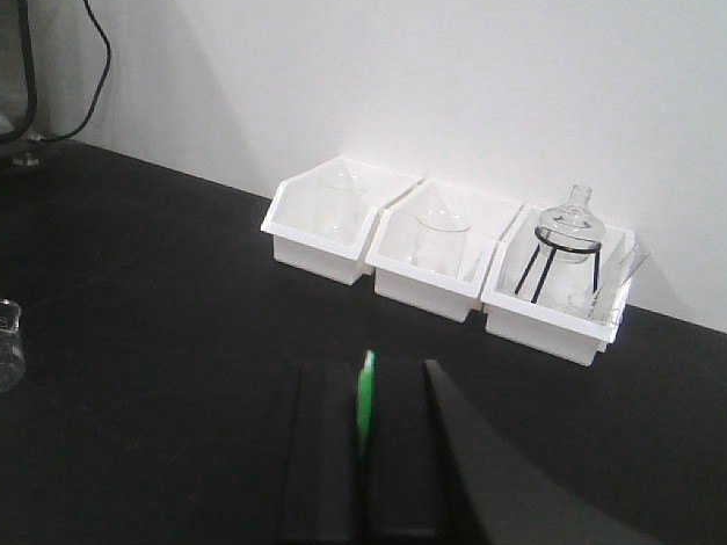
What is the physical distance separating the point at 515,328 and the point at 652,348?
192 millimetres

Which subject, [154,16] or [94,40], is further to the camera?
[94,40]

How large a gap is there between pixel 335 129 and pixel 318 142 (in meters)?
0.041

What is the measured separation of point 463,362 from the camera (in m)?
0.671

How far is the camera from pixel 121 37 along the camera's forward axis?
3.470ft

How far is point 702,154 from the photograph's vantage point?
29.43 inches

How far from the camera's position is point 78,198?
3.098 ft

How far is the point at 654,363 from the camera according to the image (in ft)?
2.361

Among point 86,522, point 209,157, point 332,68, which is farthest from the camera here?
point 209,157

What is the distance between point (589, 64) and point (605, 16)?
59mm

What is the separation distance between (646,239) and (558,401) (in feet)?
1.059

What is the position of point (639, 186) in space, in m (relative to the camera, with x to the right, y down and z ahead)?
(0.378, -0.119, 0.793)

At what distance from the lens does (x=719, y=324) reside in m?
0.817

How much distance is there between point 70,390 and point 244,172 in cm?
59.1

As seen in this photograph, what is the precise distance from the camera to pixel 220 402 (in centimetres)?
56.1

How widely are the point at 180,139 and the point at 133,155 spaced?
0.131 meters

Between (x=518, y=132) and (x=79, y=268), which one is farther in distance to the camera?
(x=518, y=132)

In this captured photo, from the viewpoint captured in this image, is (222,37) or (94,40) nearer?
(222,37)

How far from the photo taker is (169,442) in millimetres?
510

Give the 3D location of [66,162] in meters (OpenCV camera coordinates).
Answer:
(-0.561, -0.208, 1.084)

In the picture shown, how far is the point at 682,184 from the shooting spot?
77.0cm

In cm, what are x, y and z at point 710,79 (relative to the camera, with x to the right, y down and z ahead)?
(42.9, -24.0, 71.2)

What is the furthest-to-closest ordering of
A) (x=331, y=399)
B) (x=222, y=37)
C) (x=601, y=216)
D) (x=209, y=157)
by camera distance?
(x=209, y=157) → (x=222, y=37) → (x=601, y=216) → (x=331, y=399)
